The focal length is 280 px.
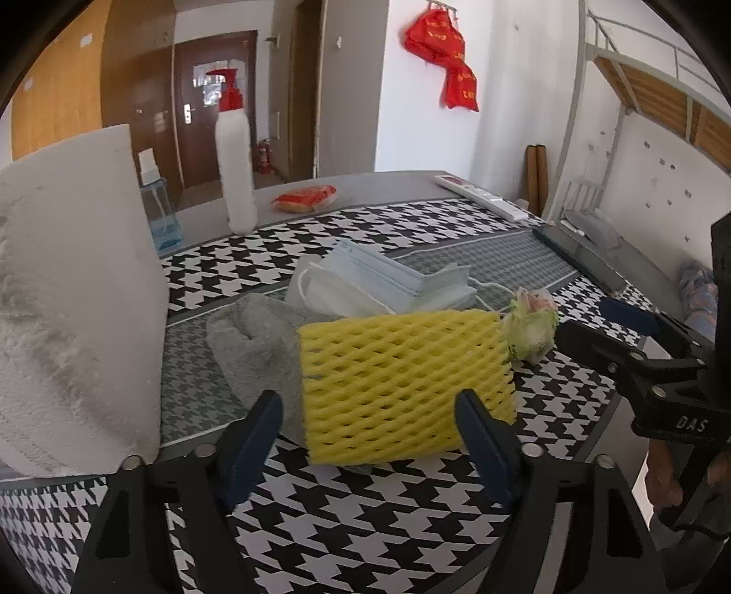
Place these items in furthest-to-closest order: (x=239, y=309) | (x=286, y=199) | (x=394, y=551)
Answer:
(x=286, y=199), (x=239, y=309), (x=394, y=551)

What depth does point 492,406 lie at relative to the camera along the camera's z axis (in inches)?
5.16

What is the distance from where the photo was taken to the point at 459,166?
1.50 meters

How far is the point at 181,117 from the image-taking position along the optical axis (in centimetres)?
214.2

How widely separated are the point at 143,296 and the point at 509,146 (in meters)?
2.20

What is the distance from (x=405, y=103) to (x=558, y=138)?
171.3 cm

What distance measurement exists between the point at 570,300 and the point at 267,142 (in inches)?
146.17

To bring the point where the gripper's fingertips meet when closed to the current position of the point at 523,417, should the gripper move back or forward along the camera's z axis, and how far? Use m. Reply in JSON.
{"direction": "forward", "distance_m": 0.021}

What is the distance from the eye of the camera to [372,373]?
124 millimetres

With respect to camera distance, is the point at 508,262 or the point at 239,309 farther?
the point at 508,262

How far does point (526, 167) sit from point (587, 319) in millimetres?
2225

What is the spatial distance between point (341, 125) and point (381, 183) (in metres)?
1.34

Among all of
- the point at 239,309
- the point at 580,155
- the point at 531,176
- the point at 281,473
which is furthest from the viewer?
the point at 531,176

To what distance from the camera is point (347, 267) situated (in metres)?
0.20

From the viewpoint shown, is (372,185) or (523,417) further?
(372,185)

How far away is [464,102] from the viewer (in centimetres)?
110.2

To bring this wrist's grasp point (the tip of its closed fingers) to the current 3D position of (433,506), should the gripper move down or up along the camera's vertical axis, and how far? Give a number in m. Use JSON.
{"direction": "down", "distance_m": 0.059}

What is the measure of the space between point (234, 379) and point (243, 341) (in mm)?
24

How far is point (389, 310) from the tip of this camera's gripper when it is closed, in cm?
4.7

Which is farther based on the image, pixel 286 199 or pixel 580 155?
pixel 580 155

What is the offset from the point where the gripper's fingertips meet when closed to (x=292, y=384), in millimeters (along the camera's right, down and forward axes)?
(-40, 1, 14)

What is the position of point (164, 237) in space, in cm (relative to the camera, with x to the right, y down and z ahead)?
(-24.7, -9.8, 26.6)

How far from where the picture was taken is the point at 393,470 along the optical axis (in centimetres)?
12.9

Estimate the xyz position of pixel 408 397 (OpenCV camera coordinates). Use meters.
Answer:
(0.019, 0.036, 0.123)

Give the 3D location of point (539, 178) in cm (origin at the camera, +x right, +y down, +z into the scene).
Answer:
(141.8, -115.4, 179.4)

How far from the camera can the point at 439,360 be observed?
0.430ft

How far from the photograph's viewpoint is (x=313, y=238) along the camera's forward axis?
0.965 feet
